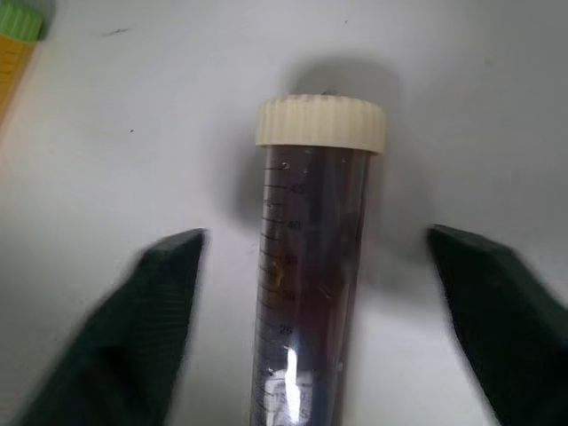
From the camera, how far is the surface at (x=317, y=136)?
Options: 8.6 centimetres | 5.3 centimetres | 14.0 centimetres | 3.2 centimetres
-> 8.6 centimetres
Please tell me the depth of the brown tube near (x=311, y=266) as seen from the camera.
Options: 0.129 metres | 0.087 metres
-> 0.087 metres
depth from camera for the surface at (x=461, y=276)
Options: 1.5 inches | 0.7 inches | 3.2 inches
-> 3.2 inches
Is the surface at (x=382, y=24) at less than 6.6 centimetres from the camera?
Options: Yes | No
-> No
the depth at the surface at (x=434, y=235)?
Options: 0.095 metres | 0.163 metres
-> 0.095 metres
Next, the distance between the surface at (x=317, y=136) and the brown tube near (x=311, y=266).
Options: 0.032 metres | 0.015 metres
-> 0.032 metres
